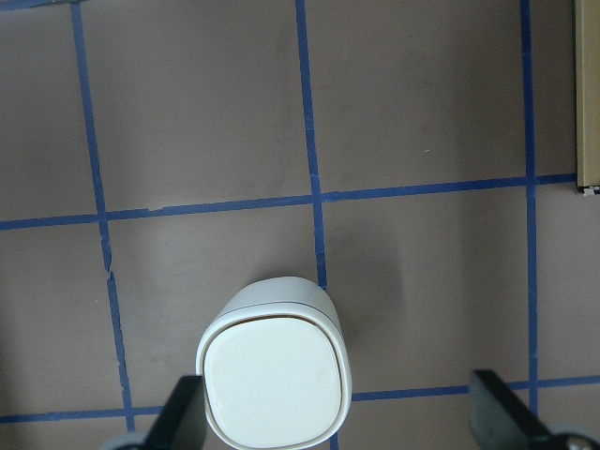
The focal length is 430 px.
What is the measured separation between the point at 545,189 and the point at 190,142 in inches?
15.41

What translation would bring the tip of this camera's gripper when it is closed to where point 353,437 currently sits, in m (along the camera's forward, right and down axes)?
(0.356, 0.047, 0.196)

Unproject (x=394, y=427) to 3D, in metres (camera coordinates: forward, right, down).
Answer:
(0.513, 0.105, 0.243)

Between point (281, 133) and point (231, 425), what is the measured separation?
0.291 metres

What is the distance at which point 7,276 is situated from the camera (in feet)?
1.640

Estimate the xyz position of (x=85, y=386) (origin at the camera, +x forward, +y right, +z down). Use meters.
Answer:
(0.517, -0.263, 0.197)

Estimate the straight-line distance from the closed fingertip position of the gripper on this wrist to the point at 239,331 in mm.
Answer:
212

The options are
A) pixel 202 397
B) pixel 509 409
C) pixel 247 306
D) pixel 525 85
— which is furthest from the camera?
pixel 525 85

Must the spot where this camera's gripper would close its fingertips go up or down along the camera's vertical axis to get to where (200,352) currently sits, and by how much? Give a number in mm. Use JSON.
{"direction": "down", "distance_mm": 50}

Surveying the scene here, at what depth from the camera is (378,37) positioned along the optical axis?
1.495 feet

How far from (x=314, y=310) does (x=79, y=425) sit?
365mm

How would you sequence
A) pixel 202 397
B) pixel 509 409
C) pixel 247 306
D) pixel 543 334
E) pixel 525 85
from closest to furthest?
pixel 509 409 < pixel 202 397 < pixel 247 306 < pixel 525 85 < pixel 543 334

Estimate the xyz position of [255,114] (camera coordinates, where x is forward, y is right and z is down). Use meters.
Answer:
(0.470, -0.054, -0.116)

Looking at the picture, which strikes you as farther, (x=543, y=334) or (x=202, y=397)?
(x=543, y=334)

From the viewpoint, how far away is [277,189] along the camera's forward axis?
480mm

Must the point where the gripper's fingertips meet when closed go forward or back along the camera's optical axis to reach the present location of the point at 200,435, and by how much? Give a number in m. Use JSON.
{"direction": "back", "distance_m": 0.022}

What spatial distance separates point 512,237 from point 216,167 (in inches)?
13.28

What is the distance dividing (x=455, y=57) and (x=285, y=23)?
18.2 cm

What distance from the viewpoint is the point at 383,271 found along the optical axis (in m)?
0.489

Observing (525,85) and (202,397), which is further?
(525,85)

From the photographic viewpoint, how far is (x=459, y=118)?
0.465 metres

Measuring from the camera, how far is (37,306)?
1.654ft

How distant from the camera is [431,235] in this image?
1.584ft

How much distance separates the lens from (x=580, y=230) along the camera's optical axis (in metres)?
0.478

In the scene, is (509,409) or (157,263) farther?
(157,263)

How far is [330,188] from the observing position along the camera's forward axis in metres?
0.479

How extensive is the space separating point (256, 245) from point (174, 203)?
102 millimetres
